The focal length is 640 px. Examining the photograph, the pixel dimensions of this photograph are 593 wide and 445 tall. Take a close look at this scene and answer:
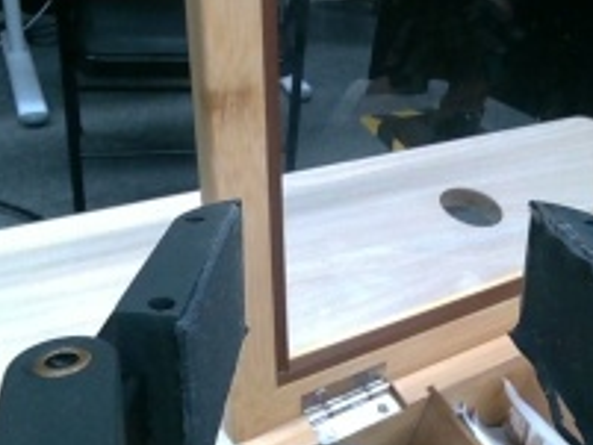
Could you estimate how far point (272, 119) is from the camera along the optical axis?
192 millimetres

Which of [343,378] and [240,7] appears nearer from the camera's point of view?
[240,7]

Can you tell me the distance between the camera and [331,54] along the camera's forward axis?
20.1cm

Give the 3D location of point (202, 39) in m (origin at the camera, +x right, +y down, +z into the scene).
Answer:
(-0.025, -0.049, 0.174)

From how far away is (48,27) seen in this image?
6.450ft

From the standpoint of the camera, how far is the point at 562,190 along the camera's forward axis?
0.289m

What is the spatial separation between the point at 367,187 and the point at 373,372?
0.075 m

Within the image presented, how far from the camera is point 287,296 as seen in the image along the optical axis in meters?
0.225

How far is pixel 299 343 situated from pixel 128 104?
165.8cm

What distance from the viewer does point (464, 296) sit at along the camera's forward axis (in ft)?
0.895

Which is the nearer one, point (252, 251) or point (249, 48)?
point (249, 48)

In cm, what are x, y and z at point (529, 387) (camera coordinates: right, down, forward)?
(10.7, 7.6, 28.7)

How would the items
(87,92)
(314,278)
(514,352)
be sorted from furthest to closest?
(87,92)
(514,352)
(314,278)

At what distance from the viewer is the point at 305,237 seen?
22.1 centimetres

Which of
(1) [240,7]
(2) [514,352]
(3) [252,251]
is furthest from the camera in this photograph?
(2) [514,352]

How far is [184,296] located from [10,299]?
318mm

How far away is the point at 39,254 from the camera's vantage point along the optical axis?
0.391m

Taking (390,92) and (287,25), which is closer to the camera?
(287,25)

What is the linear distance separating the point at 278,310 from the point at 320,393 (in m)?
0.043

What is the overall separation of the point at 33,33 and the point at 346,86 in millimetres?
1998

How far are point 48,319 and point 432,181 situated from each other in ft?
0.736

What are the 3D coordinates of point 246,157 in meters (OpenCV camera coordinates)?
(-0.015, -0.019, 0.191)

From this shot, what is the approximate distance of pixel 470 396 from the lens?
27.1cm
